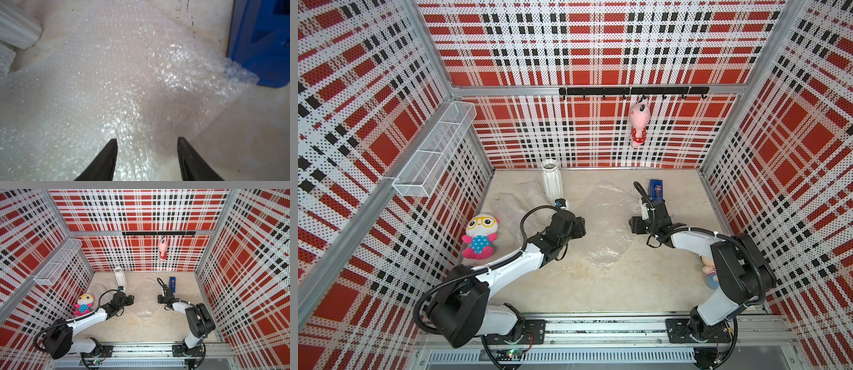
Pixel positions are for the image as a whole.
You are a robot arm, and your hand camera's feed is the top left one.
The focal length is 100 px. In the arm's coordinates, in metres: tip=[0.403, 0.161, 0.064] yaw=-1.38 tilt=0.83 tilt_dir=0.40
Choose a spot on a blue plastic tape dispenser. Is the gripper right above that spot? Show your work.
Blue plastic tape dispenser: pixel (263, 39)
Going straight down, the gripper lands at: (154, 140)
Gap right in the image ≈ 0.114 m
Gap up in the image ≈ 0.090 m
Image right, in the arm's axes = (cos(yaw), sin(yaw)) = (cos(-1.38), sin(-1.38)) = (0.190, -0.982)
Image up, in the arm's axes = (-sin(yaw), cos(yaw)) = (0.982, 0.190)
Move = gap right × image right + gap up × image up = 0.114 × (0.190, -0.982) + 0.090 × (0.982, 0.190) = (0.110, -0.095) m
Goal = tip + move = (0.403, 0.161) + (0.110, -0.095) = (0.513, 0.066) m
Distance to move = √(0.110² + (-0.095)²) = 0.145 m
Lined up (within 0.02 m)? 0.145 ≥ 0.02, so no
